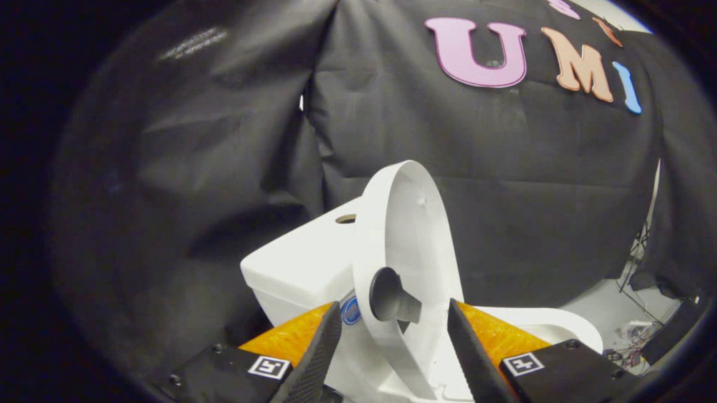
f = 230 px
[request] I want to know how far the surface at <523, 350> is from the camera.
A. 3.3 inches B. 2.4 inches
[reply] B
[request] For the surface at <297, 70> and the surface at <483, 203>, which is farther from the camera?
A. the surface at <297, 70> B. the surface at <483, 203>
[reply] B
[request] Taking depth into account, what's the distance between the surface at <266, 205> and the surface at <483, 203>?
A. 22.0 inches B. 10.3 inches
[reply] A
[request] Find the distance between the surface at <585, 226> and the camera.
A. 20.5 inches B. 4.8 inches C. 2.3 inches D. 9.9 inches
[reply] A
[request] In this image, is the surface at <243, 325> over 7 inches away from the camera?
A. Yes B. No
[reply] A
